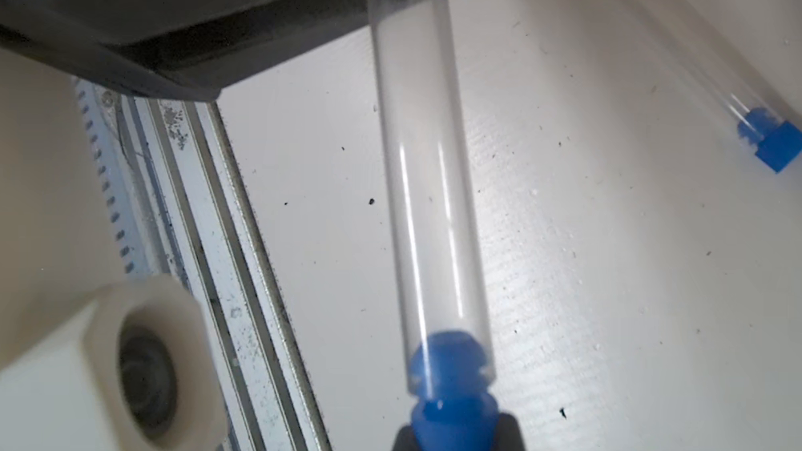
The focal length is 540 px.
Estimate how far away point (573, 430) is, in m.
0.229
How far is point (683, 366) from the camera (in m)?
0.210
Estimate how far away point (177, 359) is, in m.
0.098
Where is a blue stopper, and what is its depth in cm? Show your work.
Position in the image: (457, 416)
Opposite edges: (411, 416), (498, 412)
Span in pixels = sqrt((498 - 411)^2 + (416 - 412)^2) = 87 px
Physical span: about 1.4 cm
Distance from the camera = focal length * physical span / span in pixels = 540 * 1.4 / 87 = 8.7 cm
